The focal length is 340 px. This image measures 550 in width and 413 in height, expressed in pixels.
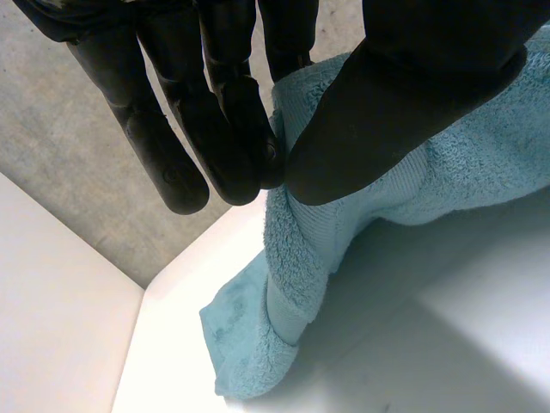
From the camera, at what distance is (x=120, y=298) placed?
647 mm

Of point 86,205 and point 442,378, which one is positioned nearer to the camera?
point 442,378

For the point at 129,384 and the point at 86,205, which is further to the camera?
the point at 86,205

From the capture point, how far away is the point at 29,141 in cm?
63.8

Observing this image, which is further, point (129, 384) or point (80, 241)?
point (80, 241)

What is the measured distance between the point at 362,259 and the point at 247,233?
0.302 meters

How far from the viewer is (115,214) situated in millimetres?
709

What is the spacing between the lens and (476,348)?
18.3 cm

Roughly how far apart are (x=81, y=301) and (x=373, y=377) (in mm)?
512

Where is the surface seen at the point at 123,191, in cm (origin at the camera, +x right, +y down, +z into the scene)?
(-31.7, -3.7, 70.0)

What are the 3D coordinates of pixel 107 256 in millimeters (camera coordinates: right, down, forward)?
(-363, 103, 726)

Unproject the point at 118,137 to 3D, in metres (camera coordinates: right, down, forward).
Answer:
(-0.314, -0.144, 0.669)

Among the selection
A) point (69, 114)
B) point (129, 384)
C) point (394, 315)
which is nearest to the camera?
point (394, 315)

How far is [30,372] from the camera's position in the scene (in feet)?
1.287

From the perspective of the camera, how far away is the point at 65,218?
2.258 feet

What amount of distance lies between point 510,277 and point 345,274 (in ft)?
0.419

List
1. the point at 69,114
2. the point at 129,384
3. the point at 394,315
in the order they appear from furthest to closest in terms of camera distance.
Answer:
the point at 69,114 > the point at 129,384 > the point at 394,315

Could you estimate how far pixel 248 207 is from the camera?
26.46 inches

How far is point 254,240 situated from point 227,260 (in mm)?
58

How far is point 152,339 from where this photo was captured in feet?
1.692

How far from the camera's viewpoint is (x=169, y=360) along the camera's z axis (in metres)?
0.431

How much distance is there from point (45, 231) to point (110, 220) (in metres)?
0.121

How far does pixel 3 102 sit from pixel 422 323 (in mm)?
761
